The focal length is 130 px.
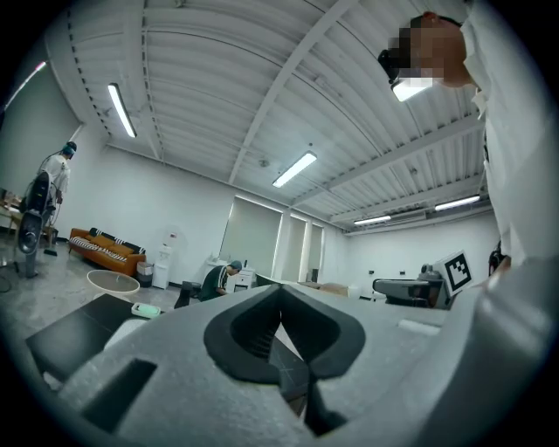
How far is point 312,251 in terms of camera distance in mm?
4662

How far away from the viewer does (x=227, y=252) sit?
3.200 m

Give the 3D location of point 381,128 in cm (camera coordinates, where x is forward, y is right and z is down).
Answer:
(140.0, 144.6, -129.1)

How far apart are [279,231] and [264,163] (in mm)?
2405

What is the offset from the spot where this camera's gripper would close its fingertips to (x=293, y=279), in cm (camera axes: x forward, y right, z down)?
(397.0, 39.9, 197.0)

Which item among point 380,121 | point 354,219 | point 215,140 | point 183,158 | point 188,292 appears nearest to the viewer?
point 188,292

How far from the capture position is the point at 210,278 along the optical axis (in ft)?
5.736

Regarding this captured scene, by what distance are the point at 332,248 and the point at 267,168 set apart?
3.914 m

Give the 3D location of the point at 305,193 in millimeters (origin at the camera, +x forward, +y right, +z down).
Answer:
(3608, 687, -699)

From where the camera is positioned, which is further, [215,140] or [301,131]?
[215,140]

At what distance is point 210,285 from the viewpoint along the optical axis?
1699 millimetres

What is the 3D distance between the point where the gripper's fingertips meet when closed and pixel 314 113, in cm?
206.1

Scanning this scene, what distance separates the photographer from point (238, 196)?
359.3cm

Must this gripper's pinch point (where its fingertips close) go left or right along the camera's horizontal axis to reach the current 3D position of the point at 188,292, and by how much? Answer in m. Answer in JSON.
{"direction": "left", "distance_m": 0.421}

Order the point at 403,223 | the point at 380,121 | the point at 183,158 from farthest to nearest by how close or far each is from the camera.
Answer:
the point at 403,223 > the point at 183,158 > the point at 380,121

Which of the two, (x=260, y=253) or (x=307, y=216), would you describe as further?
(x=307, y=216)

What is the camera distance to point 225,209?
3.355 m

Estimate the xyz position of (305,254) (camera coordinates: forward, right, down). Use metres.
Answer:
(4.414, 0.850, 1.252)

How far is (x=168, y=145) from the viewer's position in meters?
2.236

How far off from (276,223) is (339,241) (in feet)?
9.523

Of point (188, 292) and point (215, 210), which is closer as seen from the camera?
point (188, 292)

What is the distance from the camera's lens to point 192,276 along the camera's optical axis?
103.54 inches

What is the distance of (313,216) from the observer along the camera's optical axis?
4.822 m

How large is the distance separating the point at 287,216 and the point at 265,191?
1087 millimetres

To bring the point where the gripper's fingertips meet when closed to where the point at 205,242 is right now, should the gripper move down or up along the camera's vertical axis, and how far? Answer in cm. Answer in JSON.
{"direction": "down", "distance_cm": 53.5}

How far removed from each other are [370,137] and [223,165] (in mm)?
3032

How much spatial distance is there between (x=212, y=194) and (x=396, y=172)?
14.102 ft
